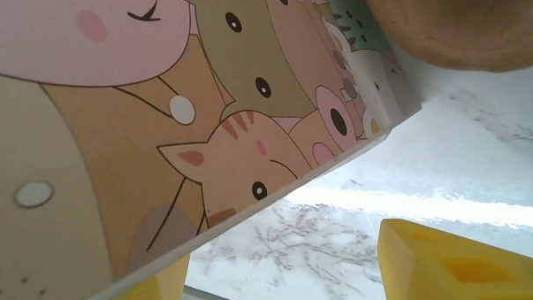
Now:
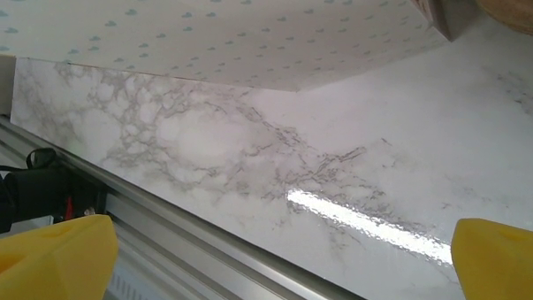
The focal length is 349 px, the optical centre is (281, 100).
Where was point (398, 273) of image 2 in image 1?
out of view
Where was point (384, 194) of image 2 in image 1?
[368, 237]
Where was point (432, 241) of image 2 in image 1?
hidden
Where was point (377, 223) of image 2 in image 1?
[370, 267]
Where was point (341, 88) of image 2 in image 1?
hidden
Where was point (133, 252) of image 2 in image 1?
out of view
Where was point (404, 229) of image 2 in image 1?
hidden
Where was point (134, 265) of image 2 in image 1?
out of view
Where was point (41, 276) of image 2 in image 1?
on the gripper
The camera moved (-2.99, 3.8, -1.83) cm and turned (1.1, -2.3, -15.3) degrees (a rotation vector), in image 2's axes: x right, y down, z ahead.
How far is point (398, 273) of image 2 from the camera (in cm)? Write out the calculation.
Same point in image 1: out of view, so can't triangulate
Depth by eye ≈ 21.8 cm
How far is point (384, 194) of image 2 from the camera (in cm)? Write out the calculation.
Same point in image 1: (368, 237)
Lens distortion: small
With the camera's turn undone = (368, 237) rotated by (-1.1, 2.3, 15.3) degrees = (343, 266)
Shift in y = 266 - 194 = 72 px
Pixels from centre = 266 - 100 = 166 px
Depth = (focal length * move down - pixels from centre * move ahead) / shift = (349 * 3.8 - 166 * (-1.83)) / 72 = (1326.2 - (-303.78)) / 72 = 1629.98 / 72 = 22.6 cm
